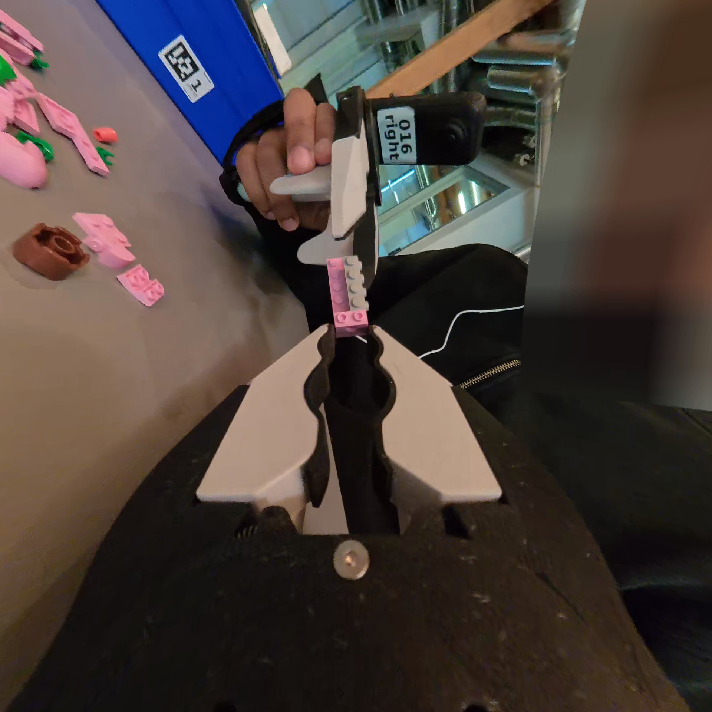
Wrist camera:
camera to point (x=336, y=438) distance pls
271 mm.
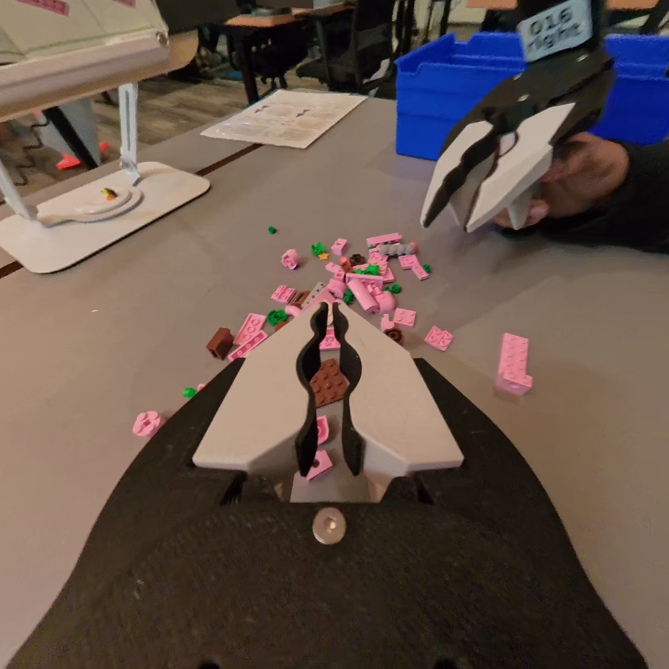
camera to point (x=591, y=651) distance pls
38 mm.
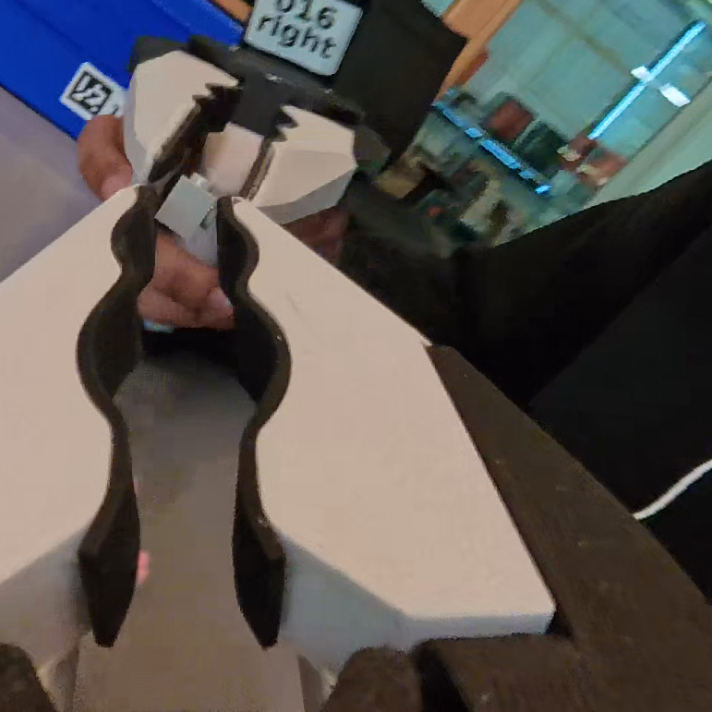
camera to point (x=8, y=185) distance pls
332 mm.
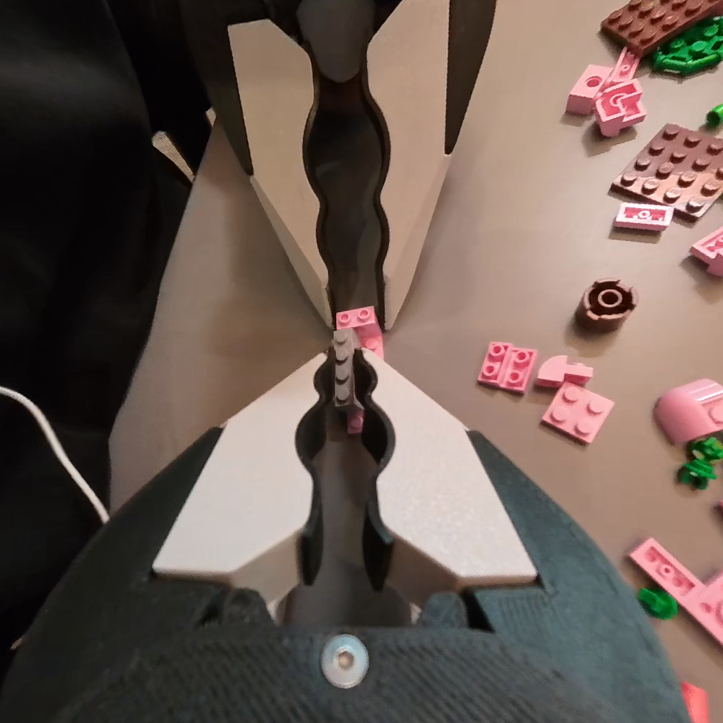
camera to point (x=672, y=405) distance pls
124 mm.
